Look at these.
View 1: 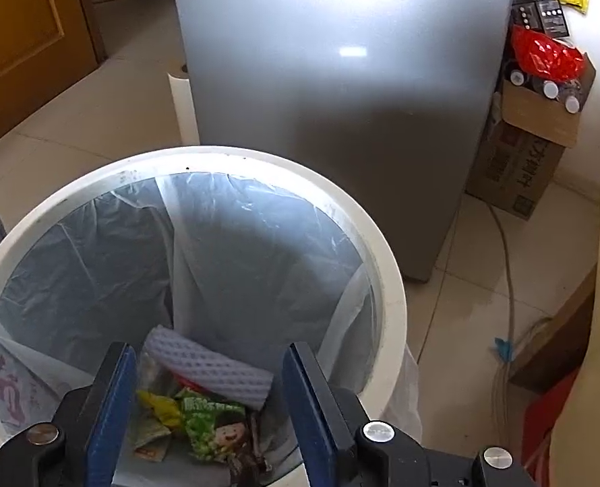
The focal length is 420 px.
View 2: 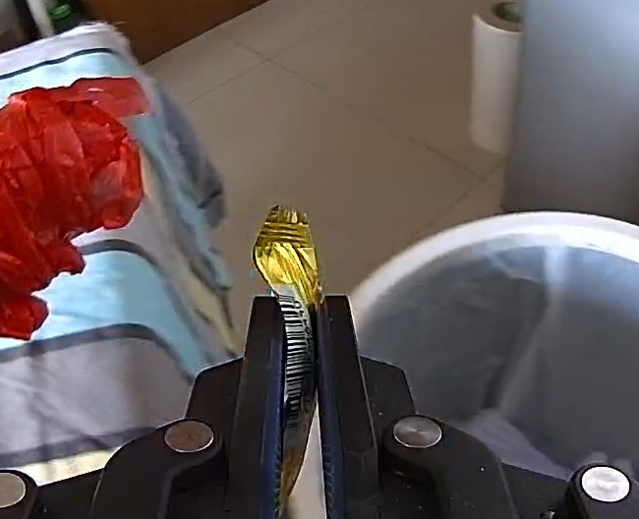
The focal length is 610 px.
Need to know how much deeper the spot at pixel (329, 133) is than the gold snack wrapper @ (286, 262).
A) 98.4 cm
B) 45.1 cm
A)
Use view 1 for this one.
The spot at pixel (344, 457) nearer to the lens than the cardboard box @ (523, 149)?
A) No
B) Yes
B)
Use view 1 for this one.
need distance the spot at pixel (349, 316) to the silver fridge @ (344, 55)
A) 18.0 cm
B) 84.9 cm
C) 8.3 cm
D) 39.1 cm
D)
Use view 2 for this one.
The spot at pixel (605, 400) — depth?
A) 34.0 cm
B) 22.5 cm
A)
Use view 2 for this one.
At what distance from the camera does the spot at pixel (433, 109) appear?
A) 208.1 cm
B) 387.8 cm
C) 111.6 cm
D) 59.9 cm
C)
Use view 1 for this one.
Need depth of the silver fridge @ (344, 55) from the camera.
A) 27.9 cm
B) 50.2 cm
B)
